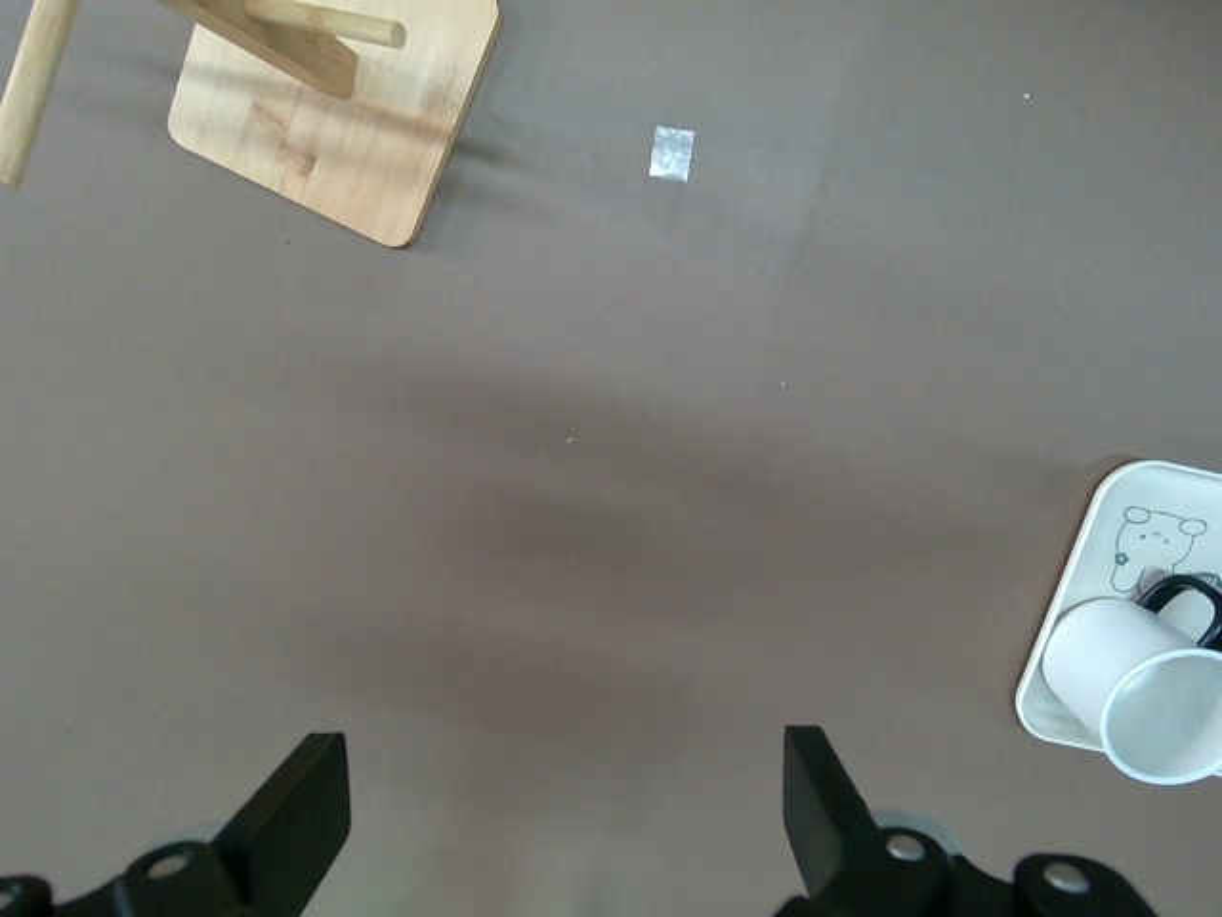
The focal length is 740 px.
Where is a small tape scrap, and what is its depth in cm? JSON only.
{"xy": [671, 153], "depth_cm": 45.2}
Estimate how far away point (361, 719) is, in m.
0.557
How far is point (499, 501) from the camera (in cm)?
51.1
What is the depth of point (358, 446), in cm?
50.3
